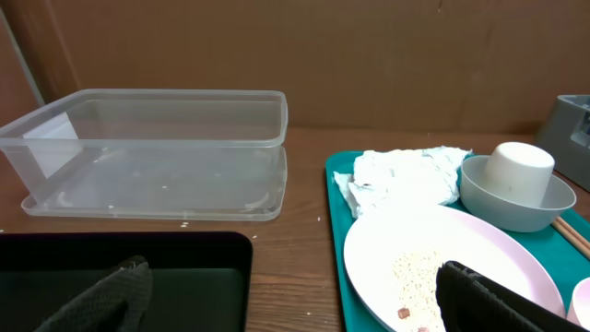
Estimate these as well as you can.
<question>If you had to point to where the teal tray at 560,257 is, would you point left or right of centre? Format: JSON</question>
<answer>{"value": "right"}</answer>
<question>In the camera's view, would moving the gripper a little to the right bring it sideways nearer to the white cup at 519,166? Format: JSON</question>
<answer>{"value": "yes"}</answer>
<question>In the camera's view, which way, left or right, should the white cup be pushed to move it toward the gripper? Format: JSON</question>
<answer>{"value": "left"}</answer>
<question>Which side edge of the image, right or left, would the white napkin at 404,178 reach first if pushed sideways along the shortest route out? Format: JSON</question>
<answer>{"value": "right"}</answer>
